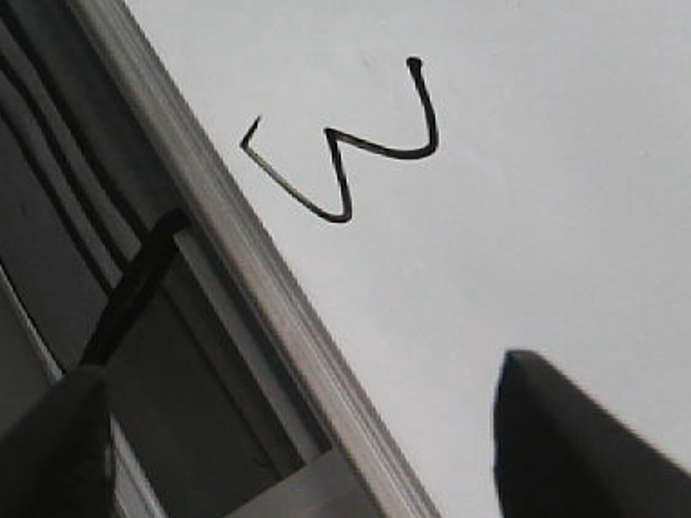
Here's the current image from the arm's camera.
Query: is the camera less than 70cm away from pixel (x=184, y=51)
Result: yes
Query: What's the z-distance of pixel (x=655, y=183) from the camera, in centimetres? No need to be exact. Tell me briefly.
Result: The z-distance from the camera to pixel (x=655, y=183) is 29cm.
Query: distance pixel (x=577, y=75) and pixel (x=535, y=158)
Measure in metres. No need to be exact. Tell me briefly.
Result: A string stretched from pixel (x=577, y=75) to pixel (x=535, y=158) would measure 0.03m.
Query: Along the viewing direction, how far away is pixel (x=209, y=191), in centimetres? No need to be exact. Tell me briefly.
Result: The camera sees pixel (x=209, y=191) at a depth of 36cm.
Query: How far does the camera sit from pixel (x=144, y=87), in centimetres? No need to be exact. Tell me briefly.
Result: Along the camera's viewing axis, pixel (x=144, y=87) is 37cm out.
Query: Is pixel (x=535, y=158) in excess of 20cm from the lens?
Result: yes
